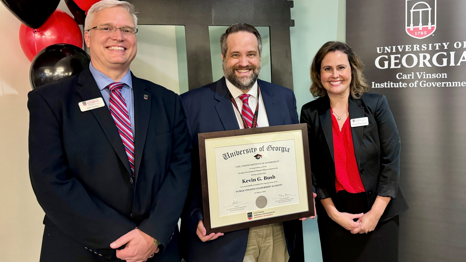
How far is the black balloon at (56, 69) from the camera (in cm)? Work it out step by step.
Edge pixels: (29, 79), (90, 56)
Physical size ≈ 35.6 cm
Size in the image = √((90 − 29)² + (79 − 56)²) = 65 px
Focal length ≈ 300 px
Distance = focal length × physical size ÷ size in the image = 300 × 35.6 ÷ 65 = 164.3 cm
